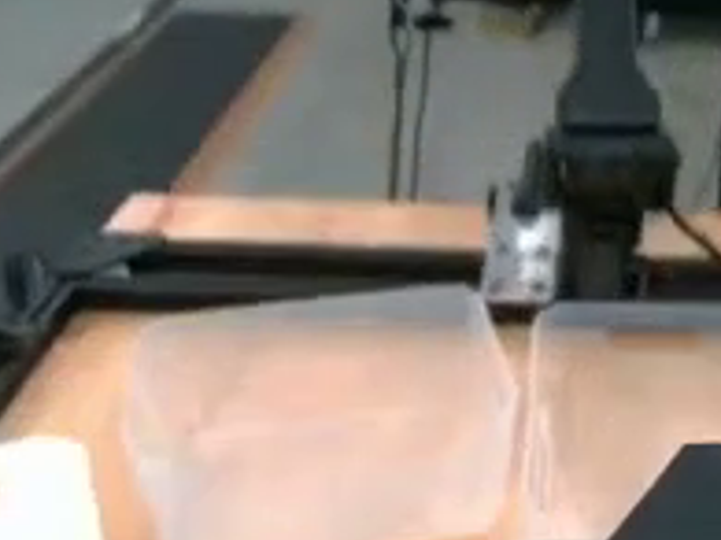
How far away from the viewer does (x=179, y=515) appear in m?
0.674

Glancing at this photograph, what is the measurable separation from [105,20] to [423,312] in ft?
10.967

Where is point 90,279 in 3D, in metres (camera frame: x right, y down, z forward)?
(-0.179, 0.007, 0.887)

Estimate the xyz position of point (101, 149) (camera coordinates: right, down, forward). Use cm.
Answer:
(-60.0, -28.8, 309.7)

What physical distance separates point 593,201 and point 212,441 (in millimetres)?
279

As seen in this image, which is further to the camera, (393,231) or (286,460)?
(393,231)

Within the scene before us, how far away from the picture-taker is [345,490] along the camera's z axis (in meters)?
0.692

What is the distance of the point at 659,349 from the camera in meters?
0.723

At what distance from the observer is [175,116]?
324.1 cm

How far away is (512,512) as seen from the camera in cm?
66.0

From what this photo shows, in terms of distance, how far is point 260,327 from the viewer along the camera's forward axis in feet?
2.695

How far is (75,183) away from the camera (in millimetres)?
2935

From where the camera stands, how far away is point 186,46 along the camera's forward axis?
3.722 meters

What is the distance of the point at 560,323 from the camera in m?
0.742

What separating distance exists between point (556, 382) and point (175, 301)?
0.281m

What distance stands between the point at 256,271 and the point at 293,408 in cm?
15.5

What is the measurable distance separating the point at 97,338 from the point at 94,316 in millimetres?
28

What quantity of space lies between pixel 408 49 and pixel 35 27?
2762 mm

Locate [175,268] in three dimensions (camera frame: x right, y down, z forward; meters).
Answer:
(-0.125, -0.001, 0.903)
